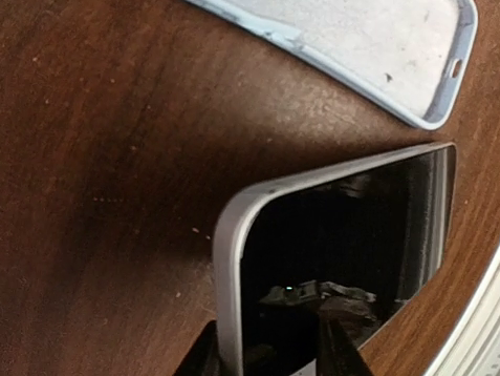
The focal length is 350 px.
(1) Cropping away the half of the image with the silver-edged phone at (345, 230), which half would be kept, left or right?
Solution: Left
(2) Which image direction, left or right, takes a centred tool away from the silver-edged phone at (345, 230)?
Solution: Left
